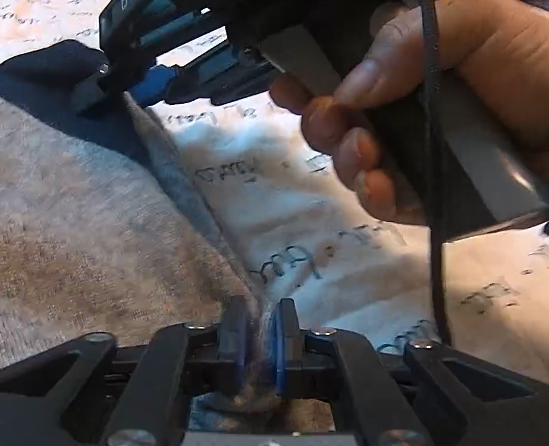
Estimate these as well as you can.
> Which is closer: the surface at (461,129), the surface at (547,340)?
The surface at (461,129).
> Given the surface at (192,120) and the surface at (528,112), return the one farther from the camera.
The surface at (192,120).
> Which one is closer to the lens, the surface at (402,91) or the surface at (423,276), in this image?
The surface at (402,91).
> For this image, determine the depth of the surface at (85,130). Roughly is fine.
20 cm.
> The surface at (547,340) from the surface at (402,91), distance? Roughly is fine.
14 cm.
> How far is it from the surface at (461,129) over to the surface at (423,276)? Roughly is fine.
9 cm.
> Quick check: how far is the surface at (85,130) from the surface at (192,120)? Roughly is fine.
9 cm.
